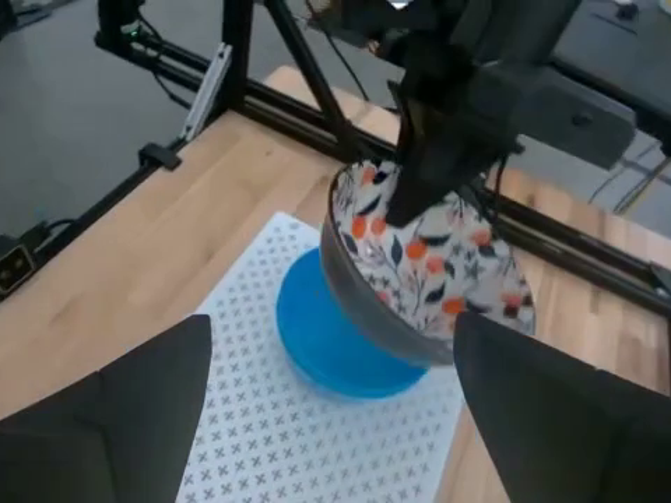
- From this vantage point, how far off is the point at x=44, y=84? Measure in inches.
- The camera is 74.7 in from the point at x=44, y=84.
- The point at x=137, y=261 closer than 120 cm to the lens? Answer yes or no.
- yes
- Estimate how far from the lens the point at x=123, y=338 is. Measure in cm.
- 46.1 cm, roughly.
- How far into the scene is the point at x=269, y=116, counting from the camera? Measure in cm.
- That's 72.8 cm.
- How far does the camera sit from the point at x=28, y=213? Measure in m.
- It's about 1.471 m away.
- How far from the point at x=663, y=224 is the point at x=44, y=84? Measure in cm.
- 295.8 cm or so.
